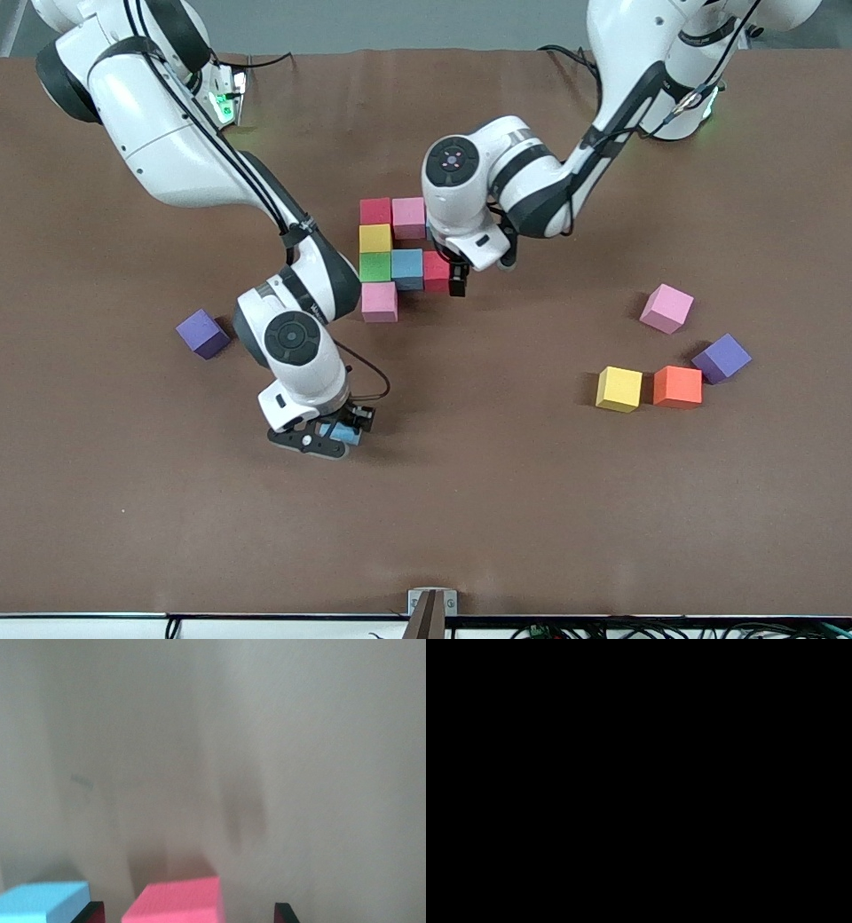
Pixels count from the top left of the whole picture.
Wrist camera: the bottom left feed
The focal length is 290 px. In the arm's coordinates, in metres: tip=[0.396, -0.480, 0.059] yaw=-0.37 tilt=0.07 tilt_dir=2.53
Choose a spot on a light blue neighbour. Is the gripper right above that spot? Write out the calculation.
Light blue neighbour: at (27, 916)
Spot straight below the gripper: (189, 919)
Gap right in the picture ≈ -0.104 m
Gap up in the picture ≈ -0.003 m
Picture right, in the arm's axes = (cos(yaw), sin(yaw)) = (cos(-0.37), sin(-0.37)) = (0.932, -0.362)
Picture up, in the arm's axes = (-sin(yaw), cos(yaw)) = (0.362, 0.932)
Move = gap right * picture right + gap up * picture up = -0.104 * (0.932, -0.362) + (-0.003) * (0.362, 0.932) = (-0.098, 0.035) m
New position = tip + move = (0.396, -0.480) + (-0.098, 0.035) = (0.298, -0.445) m
Length of the move = sqrt((-0.098)^2 + 0.035^2) = 0.104 m
Lined up (within 0.02 m)? 0.104 >= 0.02, so no
